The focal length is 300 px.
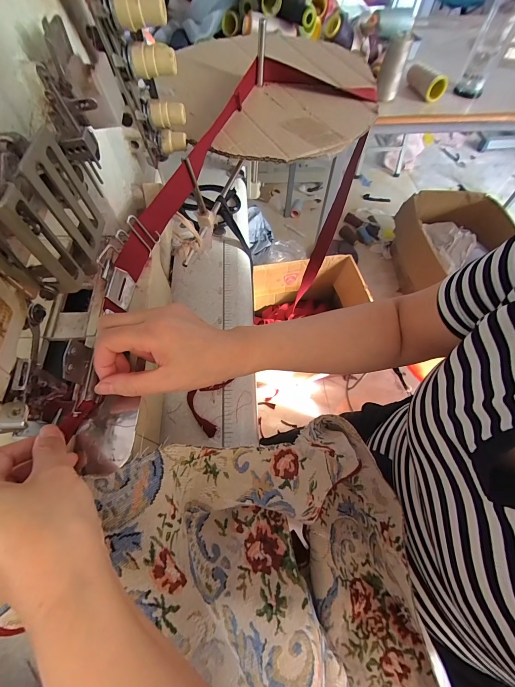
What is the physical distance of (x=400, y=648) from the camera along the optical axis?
33.7cm

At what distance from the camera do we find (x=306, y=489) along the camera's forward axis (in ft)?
1.045

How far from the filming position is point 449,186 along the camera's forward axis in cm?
155.6

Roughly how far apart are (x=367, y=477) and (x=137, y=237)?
0.376m

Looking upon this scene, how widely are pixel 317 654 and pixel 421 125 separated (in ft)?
2.869

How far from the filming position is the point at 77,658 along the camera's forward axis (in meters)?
0.121

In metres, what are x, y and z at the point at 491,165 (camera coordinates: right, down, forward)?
(1.221, -0.927, 1.541)

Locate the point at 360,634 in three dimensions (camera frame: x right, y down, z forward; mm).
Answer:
(120, 342, 347)

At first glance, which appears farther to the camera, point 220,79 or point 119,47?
point 220,79

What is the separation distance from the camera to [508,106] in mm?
662

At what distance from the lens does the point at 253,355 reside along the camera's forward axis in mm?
268

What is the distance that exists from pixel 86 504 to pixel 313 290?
1000mm

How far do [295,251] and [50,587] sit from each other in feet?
3.939

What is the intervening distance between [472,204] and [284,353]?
1.287 meters

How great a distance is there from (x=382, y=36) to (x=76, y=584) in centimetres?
98.0

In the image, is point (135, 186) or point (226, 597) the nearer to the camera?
point (226, 597)

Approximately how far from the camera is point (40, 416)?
0.775ft

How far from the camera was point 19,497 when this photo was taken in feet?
0.526

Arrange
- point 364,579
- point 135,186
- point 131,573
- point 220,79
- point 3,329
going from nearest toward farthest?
1. point 3,329
2. point 131,573
3. point 135,186
4. point 364,579
5. point 220,79

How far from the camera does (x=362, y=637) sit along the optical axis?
13.59 inches

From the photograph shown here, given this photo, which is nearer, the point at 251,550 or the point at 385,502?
the point at 251,550

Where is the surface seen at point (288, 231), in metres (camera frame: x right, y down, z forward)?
(0.151, -0.538, 1.420)

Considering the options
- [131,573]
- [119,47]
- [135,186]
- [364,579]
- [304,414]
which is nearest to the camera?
[131,573]
